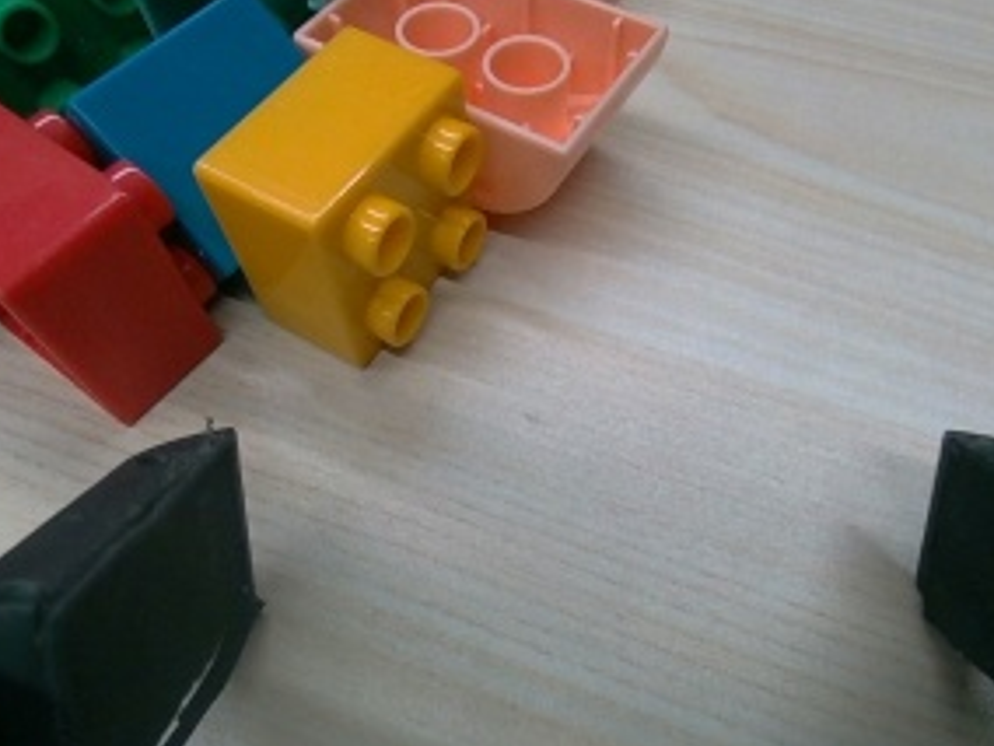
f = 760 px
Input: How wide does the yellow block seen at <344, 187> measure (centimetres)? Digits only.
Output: 4.0
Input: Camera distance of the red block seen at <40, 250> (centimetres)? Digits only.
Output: 8.6
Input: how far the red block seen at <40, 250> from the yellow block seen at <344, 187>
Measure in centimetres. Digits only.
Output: 3.5
